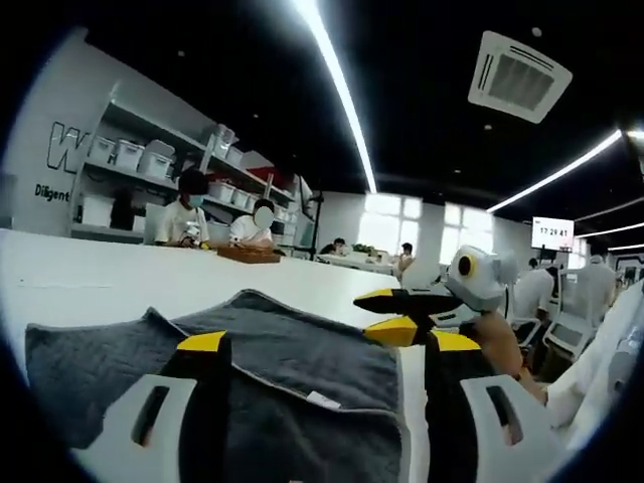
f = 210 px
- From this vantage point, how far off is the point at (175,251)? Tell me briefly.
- Roughly 2.9 ft from the viewpoint.
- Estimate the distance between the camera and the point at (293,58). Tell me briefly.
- I'd estimate 5.5 ft.
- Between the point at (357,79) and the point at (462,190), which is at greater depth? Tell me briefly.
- I'd go with the point at (462,190).
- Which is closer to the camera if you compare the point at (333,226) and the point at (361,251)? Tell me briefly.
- The point at (361,251) is nearer.
